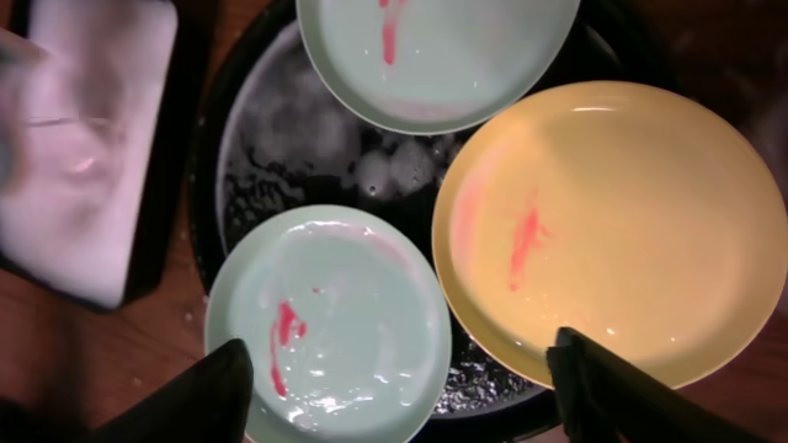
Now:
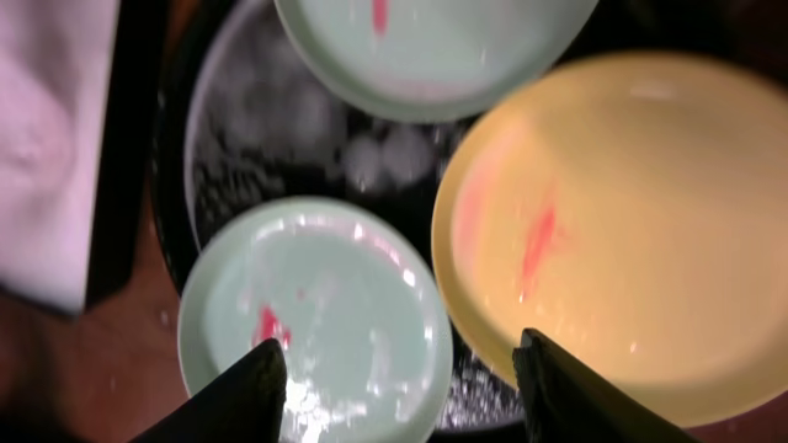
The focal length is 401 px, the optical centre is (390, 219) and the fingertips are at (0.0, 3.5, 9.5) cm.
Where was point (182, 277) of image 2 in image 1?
[210, 278]
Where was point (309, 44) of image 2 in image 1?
[329, 74]
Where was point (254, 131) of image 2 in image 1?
[279, 147]
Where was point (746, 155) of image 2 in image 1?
[694, 164]
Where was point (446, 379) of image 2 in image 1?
[445, 367]
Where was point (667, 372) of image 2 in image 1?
[642, 350]
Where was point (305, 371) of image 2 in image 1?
[318, 361]
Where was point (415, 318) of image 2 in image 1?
[419, 311]
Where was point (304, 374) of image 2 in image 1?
[317, 364]
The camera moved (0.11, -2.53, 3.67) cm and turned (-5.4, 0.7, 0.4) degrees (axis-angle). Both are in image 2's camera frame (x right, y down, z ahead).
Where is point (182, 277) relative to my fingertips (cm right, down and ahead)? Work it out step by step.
In image 1: (210, 278)
Lens distortion: small
With the camera's turn undone = (210, 278) rotated by (5.4, -0.7, -0.4) degrees = (206, 241)
Parallax in y = 241 − 277 = -36 px
Pixels from centre = 241 − 219 = 22 px
Depth = (focal length × move down − pixels from centre × move ahead) / parallax = (401 × (-2.53) − 22 × 3.67) / (-36) = (-1014.53 − 80.74) / (-36) = -1095.27 / (-36) = 30.4 cm
Right of the camera = (x − centre x) × depth / focal length = (182 − 390) × 30.4 / 401 = -15.8 cm
Down from the camera = (y − centre y) × depth / focal length = (277 − 219) × 30.4 / 401 = 4.4 cm
From the fingertips = (right, down, depth) − fingertips = (-15.8, 4.4, 30.4) − (0.0, 3.5, 9.5) = (-15.8, 0.9, 20.9) cm
Is that point where the fingertips would close? no
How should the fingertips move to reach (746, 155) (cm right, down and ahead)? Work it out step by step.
In image 1: (694, 164)
Lens distortion: small
With the camera's turn undone = (694, 164) rotated by (5.4, -0.7, -0.4) degrees = (691, 123)
Parallax in x = 691 − 746 = -55 px
Pixels from centre = 691 − 390 = 301 px
Depth = (focal length × move right − pixels from centre × move ahead) / parallax = (401 × 0.11 − 301 × 3.67) / (-55) = (44.11 − 1104.67) / (-55) = -1060.56 / (-55) = 19.3 cm
Right of the camera ≈ 17.4 cm
Down from the camera ≈ -3.1 cm
From the fingertips = (right, down, depth) − fingertips = (17.4, -3.1, 19.3) − (0.0, 3.5, 9.5) = (17.4, -6.6, 9.8) cm
Is that point where the fingertips would close? no
